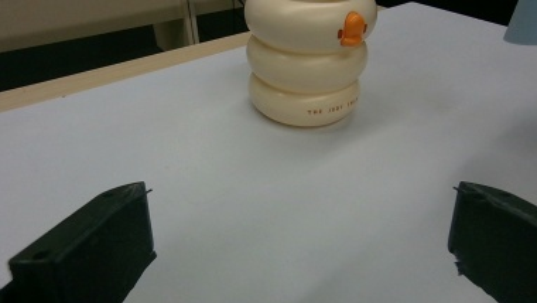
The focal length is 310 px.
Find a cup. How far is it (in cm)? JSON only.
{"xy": [308, 64], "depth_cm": 23.3}
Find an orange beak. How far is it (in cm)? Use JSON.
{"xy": [353, 26], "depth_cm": 21.1}
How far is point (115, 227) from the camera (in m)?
0.070
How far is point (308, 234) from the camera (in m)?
0.195
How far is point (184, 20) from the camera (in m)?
1.625
